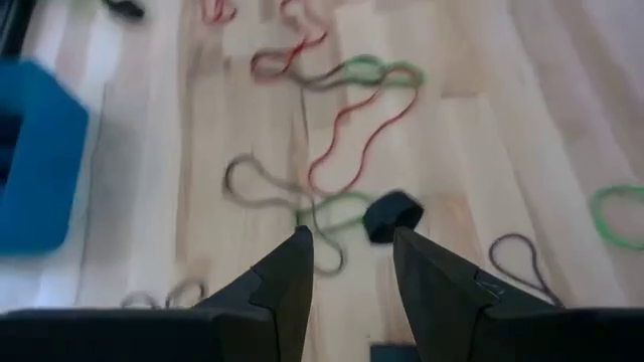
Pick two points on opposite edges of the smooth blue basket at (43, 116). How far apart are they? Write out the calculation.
Real size ≈ 17.2 cm
Edge pixels: (44, 70), (44, 252)
Size in the image = 252 − 70 = 182 px
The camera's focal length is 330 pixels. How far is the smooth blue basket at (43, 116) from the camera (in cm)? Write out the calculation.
Depth = focal length × real size ÷ size in the image = 330 × 17.2 ÷ 182 = 31.2 cm
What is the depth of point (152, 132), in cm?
34.2
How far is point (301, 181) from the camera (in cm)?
30.0
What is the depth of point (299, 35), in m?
0.361
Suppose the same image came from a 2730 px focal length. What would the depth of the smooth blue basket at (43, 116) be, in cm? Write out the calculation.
Depth = focal length × real size ÷ size in the image = 2730 × 17.2 ÷ 182 = 258.0 cm
